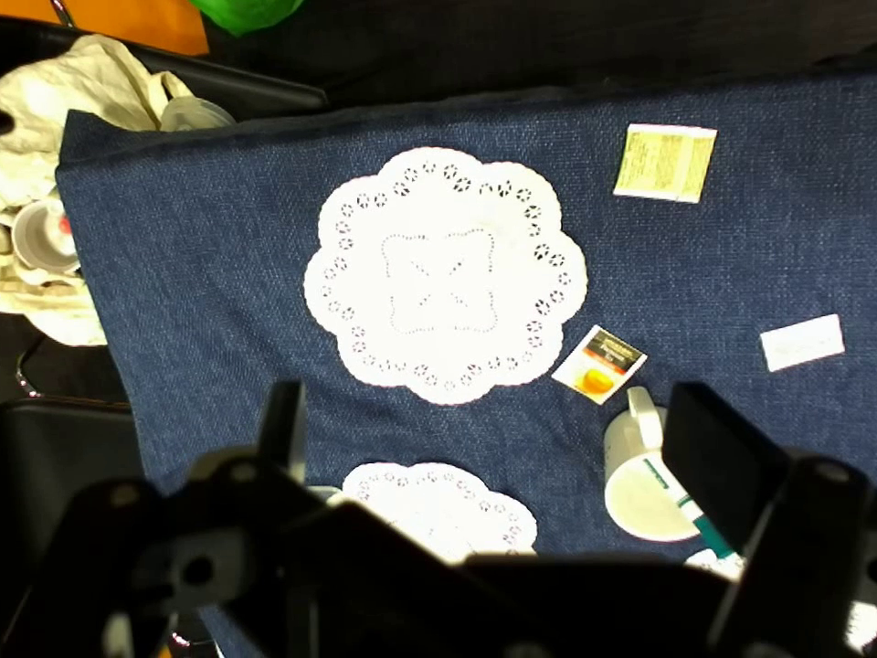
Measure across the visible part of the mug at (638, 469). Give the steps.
Real size ≈ 11.6 cm
Edges: (624, 411), (657, 541)
Size in the image = √((657 − 624)² + (541 − 411)²) = 134 px
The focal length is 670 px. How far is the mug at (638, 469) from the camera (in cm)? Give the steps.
Depth = focal length × real size ÷ size in the image = 670 × 11.6 ÷ 134 = 58.0 cm
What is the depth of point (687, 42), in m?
1.151
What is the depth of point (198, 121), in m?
0.759
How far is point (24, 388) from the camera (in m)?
1.221
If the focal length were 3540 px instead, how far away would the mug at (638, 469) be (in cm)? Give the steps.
Depth = focal length × real size ÷ size in the image = 3540 × 11.6 ÷ 134 = 306.4 cm
